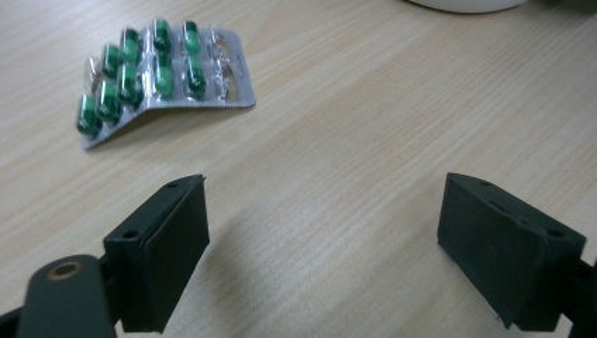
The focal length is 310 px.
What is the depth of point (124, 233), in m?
0.06
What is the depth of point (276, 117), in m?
0.14
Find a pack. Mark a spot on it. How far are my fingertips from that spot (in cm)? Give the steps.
Where the fingertips would meet: pixel (324, 189), depth ≈ 11.4 cm
Pack: pixel (154, 69), depth ≈ 13.1 cm
Forward = object depth - fingertip depth = 13.1 - 11.4 = 1.7 cm
Right of the fingertips ≈ -7.2 cm
Down from the fingertips ≈ -5.0 cm
Distance = √(forward² + right² + down²) = √(1.7² + (-7.2)² + (-5.0)²) = 8.9 cm
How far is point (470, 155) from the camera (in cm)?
12.1
